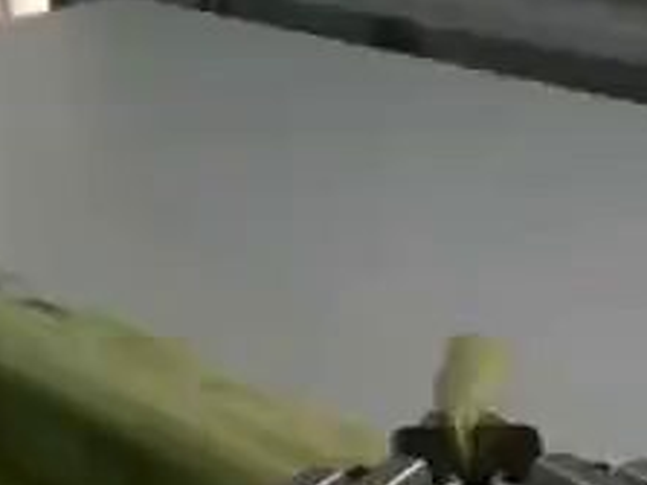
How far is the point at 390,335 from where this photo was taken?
0.40 metres

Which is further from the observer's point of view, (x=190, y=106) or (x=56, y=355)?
(x=190, y=106)

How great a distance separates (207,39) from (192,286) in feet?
1.44

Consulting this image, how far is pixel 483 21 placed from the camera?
1.22m

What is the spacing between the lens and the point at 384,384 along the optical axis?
366 millimetres

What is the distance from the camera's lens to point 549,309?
0.41m

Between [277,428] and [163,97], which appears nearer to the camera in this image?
[277,428]

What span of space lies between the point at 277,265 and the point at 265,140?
169 mm

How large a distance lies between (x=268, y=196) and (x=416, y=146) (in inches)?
4.45

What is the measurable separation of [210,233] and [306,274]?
2.60 inches

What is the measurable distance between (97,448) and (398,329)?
13.8 centimetres

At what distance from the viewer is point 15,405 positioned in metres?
0.33

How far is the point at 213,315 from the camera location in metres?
0.42

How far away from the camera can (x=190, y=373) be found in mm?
366

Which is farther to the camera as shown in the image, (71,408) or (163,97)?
(163,97)

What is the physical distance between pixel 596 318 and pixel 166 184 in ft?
0.84

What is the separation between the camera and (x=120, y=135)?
617mm

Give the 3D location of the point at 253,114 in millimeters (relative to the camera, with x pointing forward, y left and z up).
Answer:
(648, 44, 84)

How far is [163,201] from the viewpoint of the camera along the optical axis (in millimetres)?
526

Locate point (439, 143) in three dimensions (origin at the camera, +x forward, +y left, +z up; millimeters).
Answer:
(596, -73, 61)

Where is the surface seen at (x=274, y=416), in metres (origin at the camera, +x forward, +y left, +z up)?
(0.332, 0.016, -0.059)
